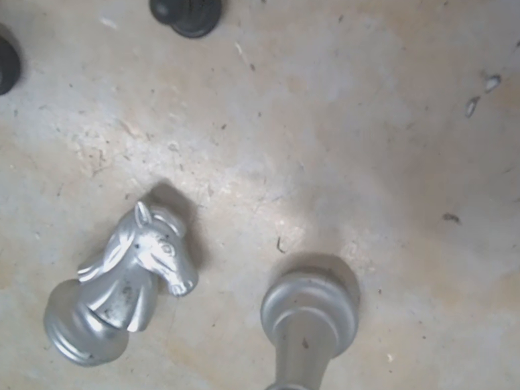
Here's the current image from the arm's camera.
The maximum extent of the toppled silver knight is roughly 52 mm.
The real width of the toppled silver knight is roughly 24 mm.
